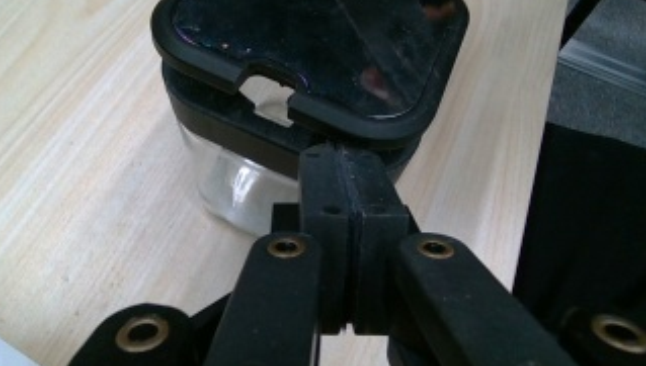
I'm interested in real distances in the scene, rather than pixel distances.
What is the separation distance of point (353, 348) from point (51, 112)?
0.171 m

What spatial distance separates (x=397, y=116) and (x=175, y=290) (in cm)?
11.7

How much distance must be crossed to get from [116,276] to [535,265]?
0.869 feet

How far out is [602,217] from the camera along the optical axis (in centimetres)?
32.9

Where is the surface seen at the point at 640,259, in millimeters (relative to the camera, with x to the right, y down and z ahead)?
(221, 54, 313)

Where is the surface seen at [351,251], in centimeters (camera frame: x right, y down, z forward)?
(0.5, 1.3, 8.3)

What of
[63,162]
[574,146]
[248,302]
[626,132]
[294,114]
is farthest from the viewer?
[626,132]

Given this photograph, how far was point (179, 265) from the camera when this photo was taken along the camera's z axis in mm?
174

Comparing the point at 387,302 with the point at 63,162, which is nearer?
the point at 387,302

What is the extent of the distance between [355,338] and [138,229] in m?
0.098

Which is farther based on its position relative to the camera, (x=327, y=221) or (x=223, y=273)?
(x=223, y=273)

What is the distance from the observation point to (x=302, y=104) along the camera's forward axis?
0.338 feet

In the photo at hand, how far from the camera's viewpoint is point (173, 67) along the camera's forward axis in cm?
11.6

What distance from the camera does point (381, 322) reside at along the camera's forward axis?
8.2cm

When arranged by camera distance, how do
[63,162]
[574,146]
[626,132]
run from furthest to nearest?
1. [626,132]
2. [574,146]
3. [63,162]

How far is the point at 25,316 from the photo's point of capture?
0.159 meters

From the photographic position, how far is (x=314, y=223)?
8.0 cm

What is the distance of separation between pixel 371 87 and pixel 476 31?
175 millimetres

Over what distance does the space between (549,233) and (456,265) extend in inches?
11.26

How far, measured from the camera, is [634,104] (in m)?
1.084

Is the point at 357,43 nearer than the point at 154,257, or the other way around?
the point at 357,43

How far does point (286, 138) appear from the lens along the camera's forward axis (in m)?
0.101

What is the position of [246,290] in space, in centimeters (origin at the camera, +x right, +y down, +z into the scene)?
(-1.1, 1.6, 6.4)
